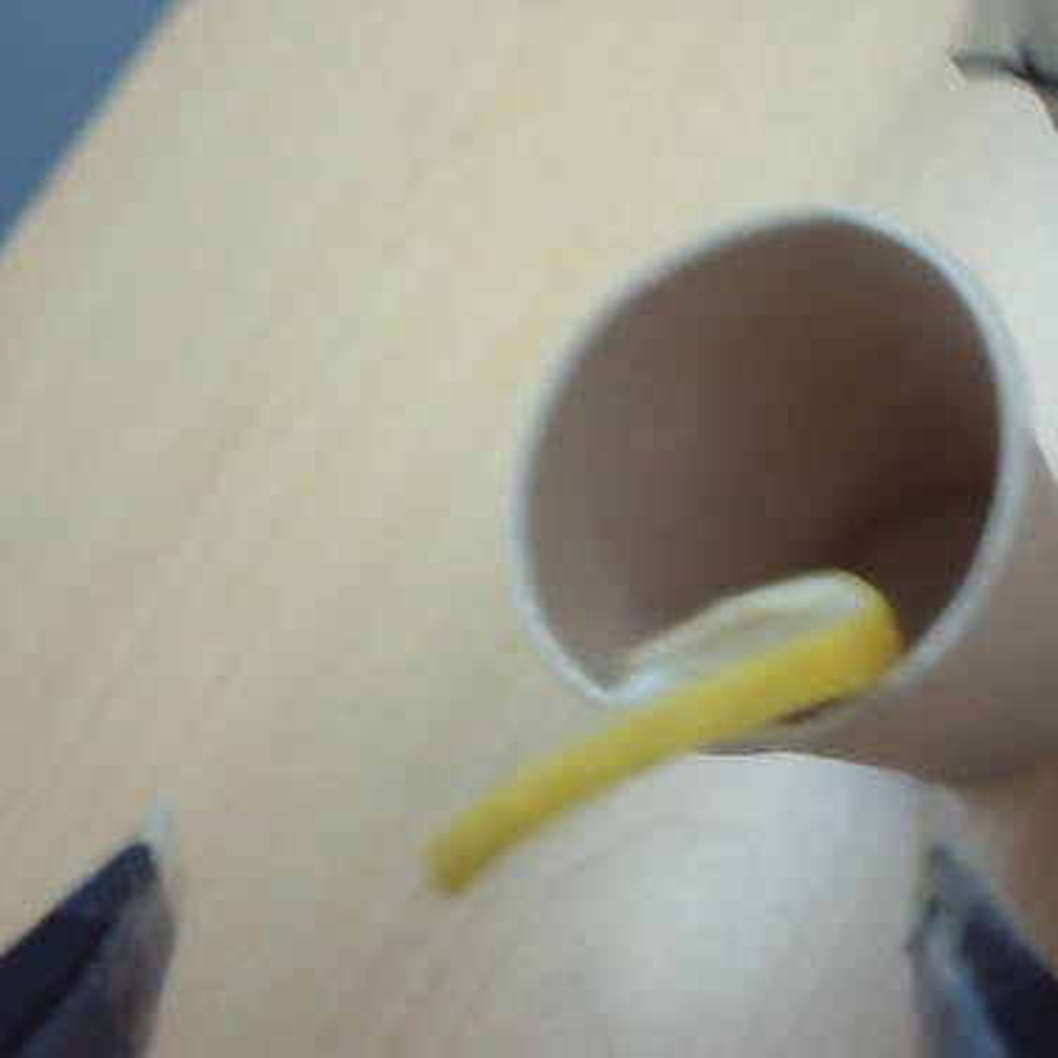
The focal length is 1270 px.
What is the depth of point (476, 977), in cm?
25.8
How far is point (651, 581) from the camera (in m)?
0.201
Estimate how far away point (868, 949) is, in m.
0.222
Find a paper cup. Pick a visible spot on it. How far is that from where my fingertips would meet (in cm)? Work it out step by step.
Where the fingertips would meet: pixel (529, 898), depth ≈ 9.5 cm
Paper cup: pixel (794, 398), depth ≈ 21.2 cm
Forward = object depth - fingertip depth = 21.2 - 9.5 = 11.7 cm
Right of the fingertips ≈ 3.3 cm
Down from the fingertips ≈ -3.6 cm
Total distance = √(forward² + right² + down²) = √(11.7² + 3.3² + (-3.6)²) = 12.7 cm
